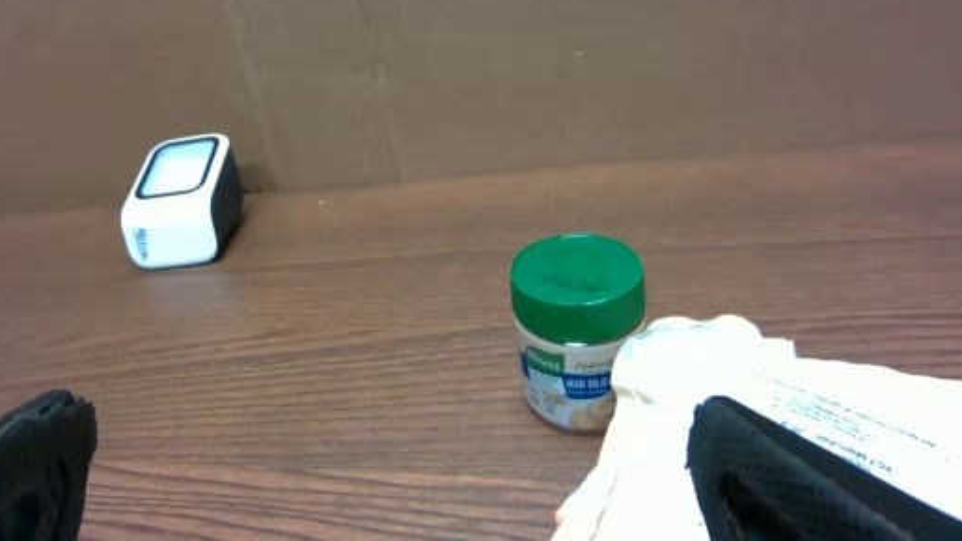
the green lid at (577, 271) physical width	0.062 m
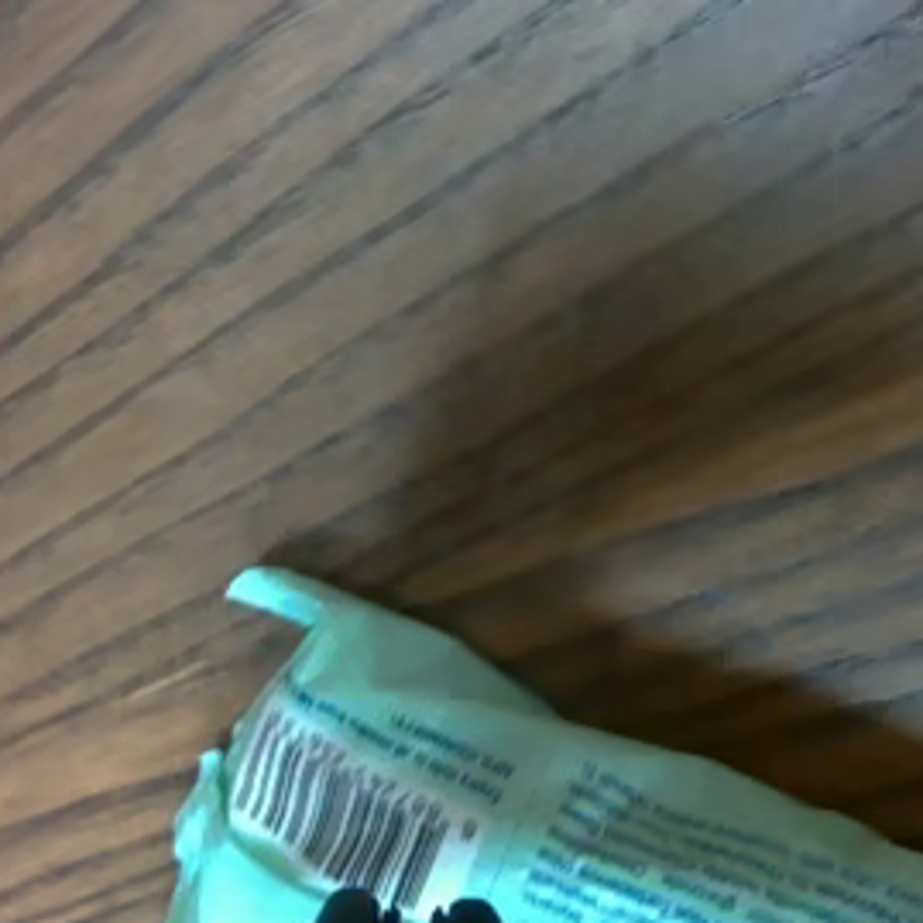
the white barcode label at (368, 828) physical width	0.013 m
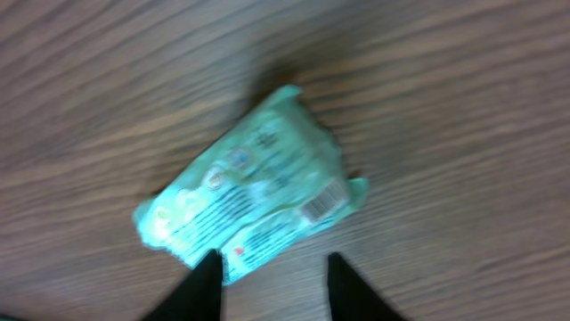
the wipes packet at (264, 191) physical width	0.064 m
